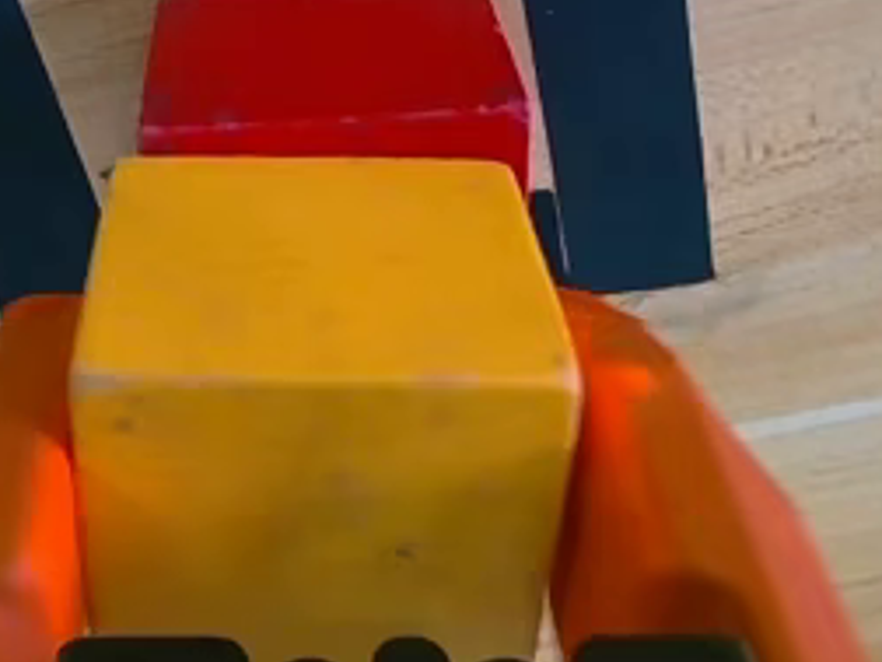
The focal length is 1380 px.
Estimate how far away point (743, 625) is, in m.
0.095
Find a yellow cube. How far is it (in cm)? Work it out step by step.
Position in the image: (320, 383)
Opposite edges: (75, 420), (575, 420)
Size in the image = 575 − 75 = 500 px
Physical size ≈ 4.0 cm
Depth = focal length × physical size / size in the image = 1380 × 4.0 / 500 = 11.0 cm
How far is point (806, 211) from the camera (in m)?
0.189
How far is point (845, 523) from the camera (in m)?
0.219
